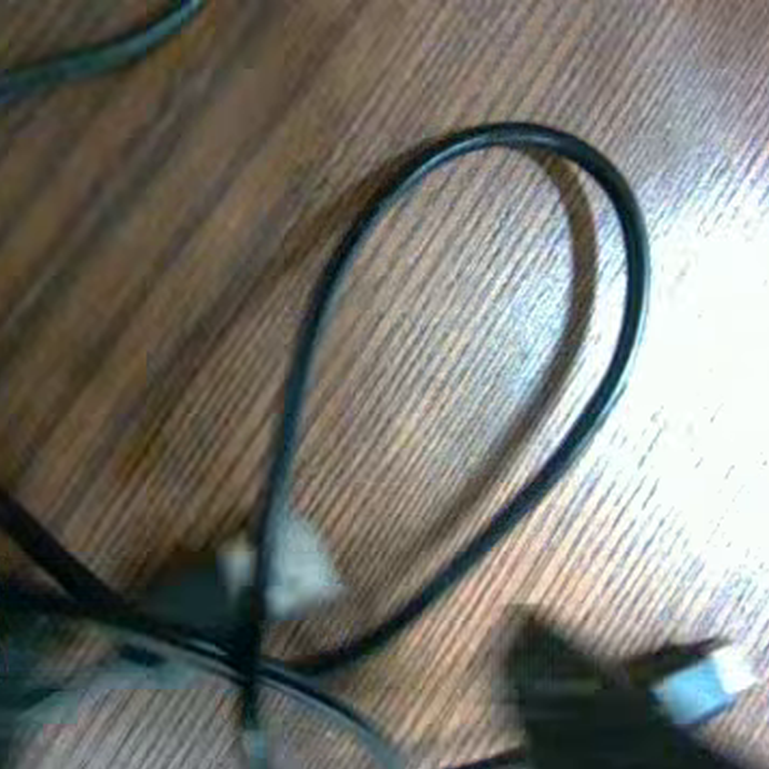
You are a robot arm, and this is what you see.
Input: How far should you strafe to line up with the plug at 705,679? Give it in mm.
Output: right: 75 mm
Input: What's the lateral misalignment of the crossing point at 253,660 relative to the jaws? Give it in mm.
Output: left: 4 mm
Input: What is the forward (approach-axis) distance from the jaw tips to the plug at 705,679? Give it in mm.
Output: 17 mm
